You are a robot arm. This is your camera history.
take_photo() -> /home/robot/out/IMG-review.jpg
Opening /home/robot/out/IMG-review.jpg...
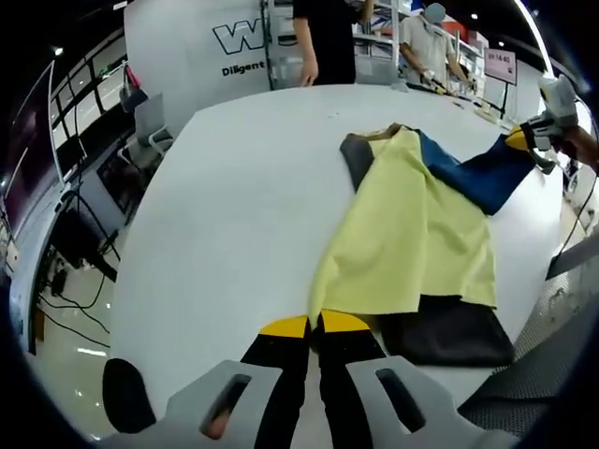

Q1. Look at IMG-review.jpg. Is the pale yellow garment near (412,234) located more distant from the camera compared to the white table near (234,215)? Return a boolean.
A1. false

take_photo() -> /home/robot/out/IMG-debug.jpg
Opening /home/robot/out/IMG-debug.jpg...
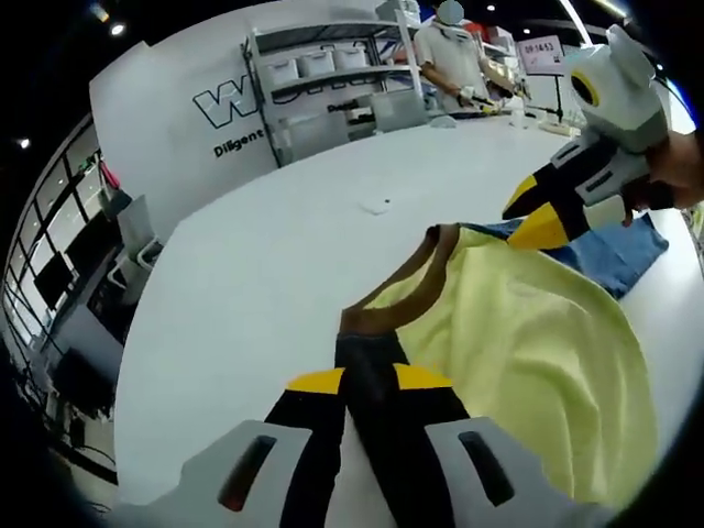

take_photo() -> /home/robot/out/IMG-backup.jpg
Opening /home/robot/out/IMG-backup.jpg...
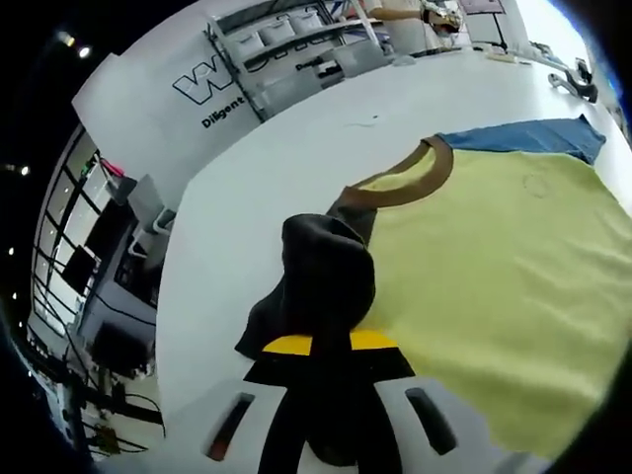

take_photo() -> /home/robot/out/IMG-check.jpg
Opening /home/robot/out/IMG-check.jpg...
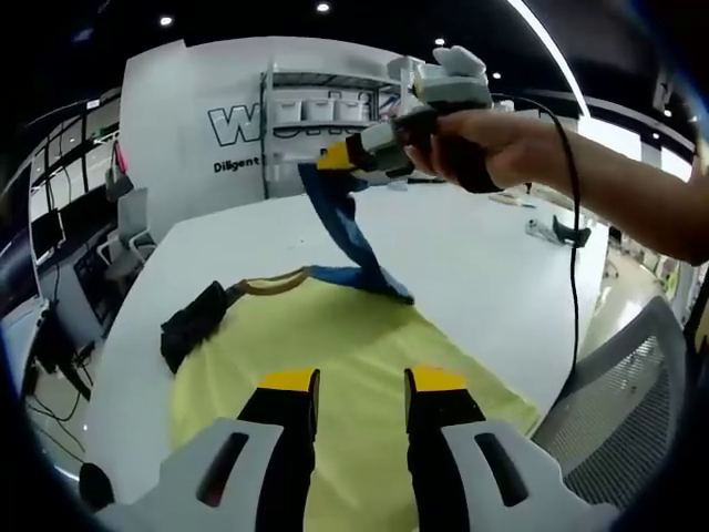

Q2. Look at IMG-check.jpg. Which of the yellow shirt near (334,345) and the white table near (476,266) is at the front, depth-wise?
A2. the yellow shirt

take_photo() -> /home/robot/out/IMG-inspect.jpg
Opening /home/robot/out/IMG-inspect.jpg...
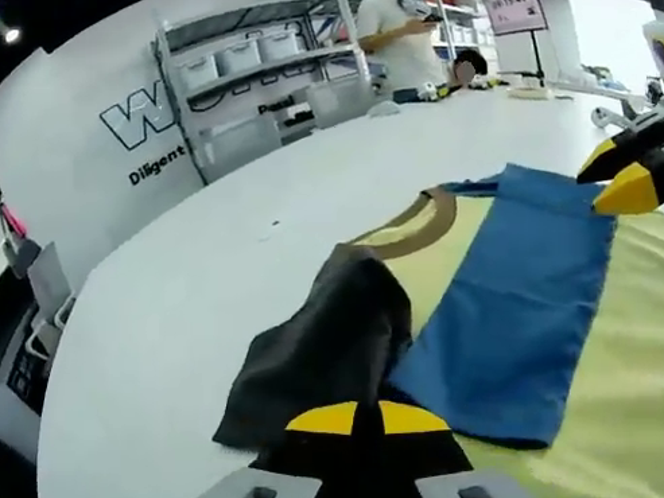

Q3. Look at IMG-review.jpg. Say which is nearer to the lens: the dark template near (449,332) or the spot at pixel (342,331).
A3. the spot at pixel (342,331)

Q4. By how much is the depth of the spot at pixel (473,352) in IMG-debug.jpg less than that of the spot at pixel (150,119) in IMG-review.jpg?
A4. 112.9 centimeters

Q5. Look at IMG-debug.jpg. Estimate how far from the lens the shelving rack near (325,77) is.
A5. 150.3 centimeters

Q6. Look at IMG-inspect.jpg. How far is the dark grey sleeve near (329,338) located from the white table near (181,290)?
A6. 24.9 centimeters

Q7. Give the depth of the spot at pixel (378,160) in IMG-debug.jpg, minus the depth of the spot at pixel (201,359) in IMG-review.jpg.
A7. 42.2 centimeters

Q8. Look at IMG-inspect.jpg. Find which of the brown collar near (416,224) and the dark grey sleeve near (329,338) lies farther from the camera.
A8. the brown collar

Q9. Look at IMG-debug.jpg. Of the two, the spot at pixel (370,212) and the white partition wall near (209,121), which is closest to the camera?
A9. the spot at pixel (370,212)

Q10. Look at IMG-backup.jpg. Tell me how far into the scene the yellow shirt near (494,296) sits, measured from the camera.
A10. 9.3 centimeters

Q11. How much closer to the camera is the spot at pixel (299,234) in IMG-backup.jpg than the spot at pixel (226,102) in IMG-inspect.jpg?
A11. 213.6 centimeters

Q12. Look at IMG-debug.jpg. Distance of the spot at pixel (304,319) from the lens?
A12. 19.7 centimeters

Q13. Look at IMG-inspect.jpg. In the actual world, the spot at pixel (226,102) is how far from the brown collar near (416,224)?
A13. 258.4 centimeters

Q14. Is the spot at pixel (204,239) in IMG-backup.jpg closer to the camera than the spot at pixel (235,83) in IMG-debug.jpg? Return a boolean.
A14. true

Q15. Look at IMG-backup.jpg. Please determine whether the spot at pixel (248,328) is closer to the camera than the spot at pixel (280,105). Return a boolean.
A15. true

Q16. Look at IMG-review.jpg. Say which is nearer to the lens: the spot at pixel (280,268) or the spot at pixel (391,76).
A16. the spot at pixel (280,268)

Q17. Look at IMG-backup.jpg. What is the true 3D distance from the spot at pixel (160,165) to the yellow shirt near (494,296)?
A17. 265.5 centimeters

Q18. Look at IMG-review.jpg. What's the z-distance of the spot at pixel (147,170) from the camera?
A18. 146.2 centimeters

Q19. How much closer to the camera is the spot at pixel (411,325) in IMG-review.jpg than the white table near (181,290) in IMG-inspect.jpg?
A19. 18.9 centimeters

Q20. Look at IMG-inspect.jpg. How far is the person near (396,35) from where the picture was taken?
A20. 104.7 centimeters

